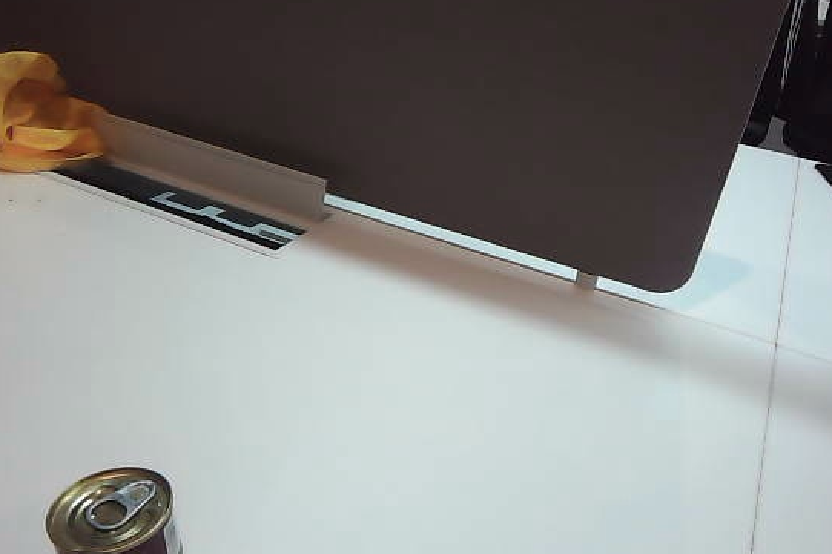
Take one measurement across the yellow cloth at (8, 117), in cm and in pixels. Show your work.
True size ~ 14.4 cm
Opposite edges: (4, 53), (12, 171)
Size in the image = sqrt((12 - 4)**2 + (171 - 53)**2) = 118 px
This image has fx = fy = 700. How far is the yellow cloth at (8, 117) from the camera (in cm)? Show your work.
Depth = focal length * true size / size in the image = 700 * 14.4 / 118 = 85.4 cm
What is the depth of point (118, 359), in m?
0.58
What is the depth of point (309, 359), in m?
0.61
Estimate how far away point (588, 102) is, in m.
0.66
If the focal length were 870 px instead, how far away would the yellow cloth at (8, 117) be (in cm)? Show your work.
Depth = focal length * true size / size in the image = 870 * 14.4 / 118 = 106.2 cm
